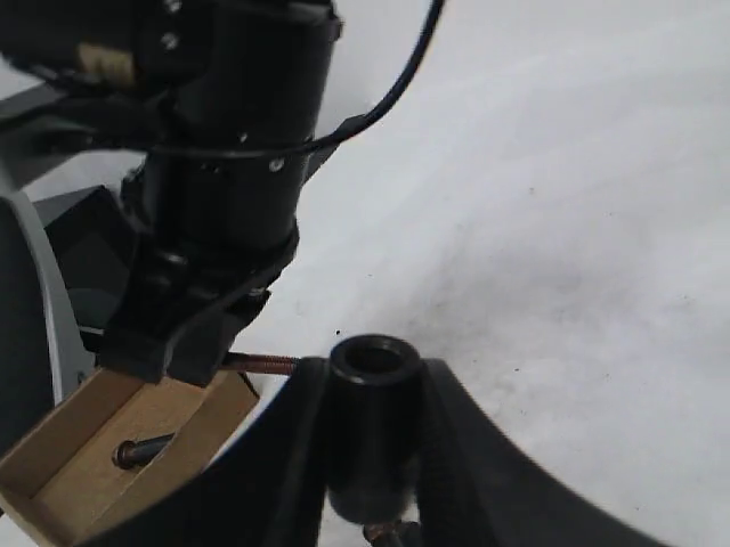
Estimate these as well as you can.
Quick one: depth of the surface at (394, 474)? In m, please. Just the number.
0.108
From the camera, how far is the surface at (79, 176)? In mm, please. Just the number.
1441
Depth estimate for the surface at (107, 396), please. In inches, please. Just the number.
19.3
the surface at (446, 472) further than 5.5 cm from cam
Yes.
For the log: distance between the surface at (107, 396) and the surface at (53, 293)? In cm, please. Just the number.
38.9
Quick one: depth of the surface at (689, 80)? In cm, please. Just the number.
51.0
